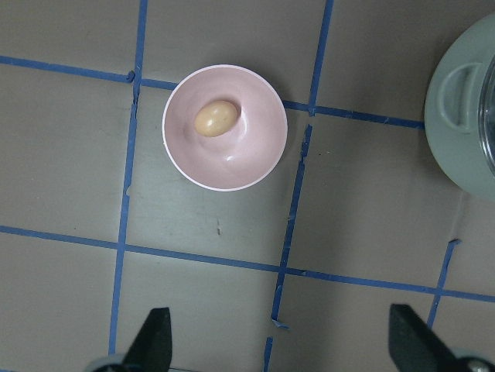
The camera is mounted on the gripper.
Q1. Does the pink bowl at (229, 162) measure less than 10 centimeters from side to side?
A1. no

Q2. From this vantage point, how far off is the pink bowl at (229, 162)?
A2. 0.492 meters

